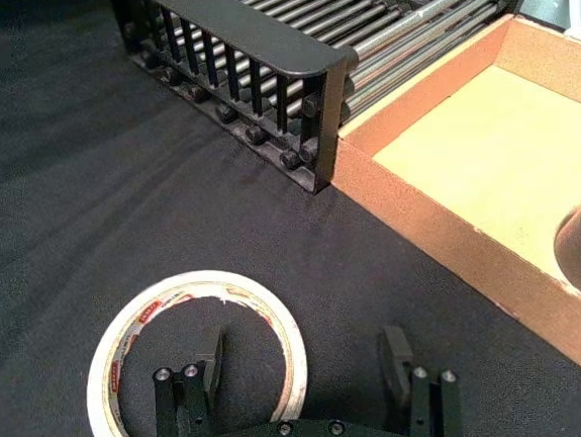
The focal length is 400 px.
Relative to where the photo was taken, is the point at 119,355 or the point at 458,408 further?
the point at 119,355

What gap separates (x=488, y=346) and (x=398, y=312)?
0.042 m

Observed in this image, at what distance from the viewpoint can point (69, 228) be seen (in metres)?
0.225

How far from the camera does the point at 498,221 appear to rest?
0.226 m

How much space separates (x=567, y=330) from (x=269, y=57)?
0.176 m

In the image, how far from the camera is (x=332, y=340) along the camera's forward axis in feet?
0.605

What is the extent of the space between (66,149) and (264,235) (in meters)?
0.154

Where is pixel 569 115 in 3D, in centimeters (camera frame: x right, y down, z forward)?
(20.0, -7.4, 28.4)

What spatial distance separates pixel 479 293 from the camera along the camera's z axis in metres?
0.199

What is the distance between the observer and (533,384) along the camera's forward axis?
0.172 metres

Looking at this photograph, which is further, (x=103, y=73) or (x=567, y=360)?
(x=103, y=73)

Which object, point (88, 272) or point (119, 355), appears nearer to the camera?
point (119, 355)

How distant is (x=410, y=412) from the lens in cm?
14.6

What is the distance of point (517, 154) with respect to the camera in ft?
0.850

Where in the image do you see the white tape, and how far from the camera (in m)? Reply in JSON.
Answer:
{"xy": [205, 279], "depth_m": 0.193}

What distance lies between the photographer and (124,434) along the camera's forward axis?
0.510 ft

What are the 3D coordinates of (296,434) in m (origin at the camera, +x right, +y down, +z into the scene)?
(0.002, 0.064, 0.116)

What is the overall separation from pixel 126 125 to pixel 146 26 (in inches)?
3.62
